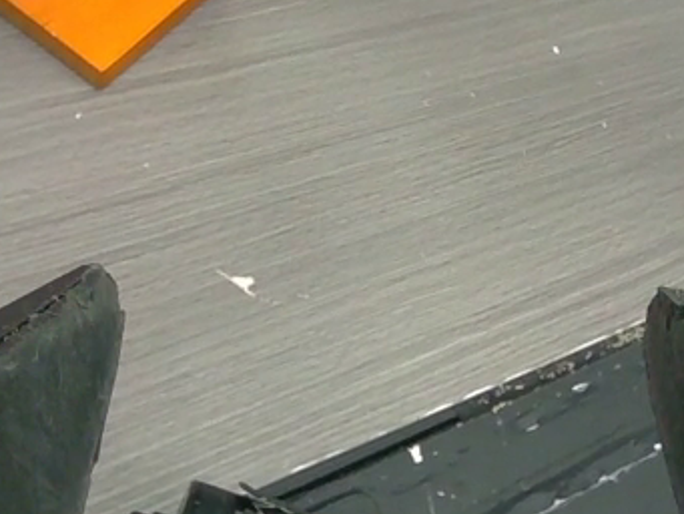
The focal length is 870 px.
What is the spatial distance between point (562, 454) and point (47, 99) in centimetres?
33.8

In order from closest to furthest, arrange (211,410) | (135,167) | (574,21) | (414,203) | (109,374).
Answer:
(109,374)
(211,410)
(135,167)
(414,203)
(574,21)

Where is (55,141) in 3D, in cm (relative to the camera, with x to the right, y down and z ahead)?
(-15.1, -6.2, 46.6)

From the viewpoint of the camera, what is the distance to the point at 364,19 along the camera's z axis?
1.798ft

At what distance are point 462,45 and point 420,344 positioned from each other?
20.9 centimetres

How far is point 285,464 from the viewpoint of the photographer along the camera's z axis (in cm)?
43.4

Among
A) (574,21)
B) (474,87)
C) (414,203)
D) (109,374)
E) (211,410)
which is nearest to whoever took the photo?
(109,374)

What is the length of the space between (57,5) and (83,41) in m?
0.026

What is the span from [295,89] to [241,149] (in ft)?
0.178

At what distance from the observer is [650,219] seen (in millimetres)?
546

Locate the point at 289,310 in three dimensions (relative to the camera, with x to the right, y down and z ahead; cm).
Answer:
(-2.6, 2.7, 46.3)

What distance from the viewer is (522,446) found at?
1.530 feet

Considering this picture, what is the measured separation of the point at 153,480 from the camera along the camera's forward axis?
1.366ft

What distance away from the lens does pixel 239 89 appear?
505 mm

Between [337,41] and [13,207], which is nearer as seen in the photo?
[13,207]

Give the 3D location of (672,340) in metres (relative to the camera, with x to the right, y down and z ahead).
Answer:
(0.050, 0.012, 0.128)

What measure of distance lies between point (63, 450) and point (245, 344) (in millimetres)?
324

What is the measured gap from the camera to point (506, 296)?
499mm

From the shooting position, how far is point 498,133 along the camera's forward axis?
0.541m

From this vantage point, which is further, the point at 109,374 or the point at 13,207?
the point at 13,207

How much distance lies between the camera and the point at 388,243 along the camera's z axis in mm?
493

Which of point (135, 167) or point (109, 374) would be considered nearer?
point (109, 374)

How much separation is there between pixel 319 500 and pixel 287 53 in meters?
0.260
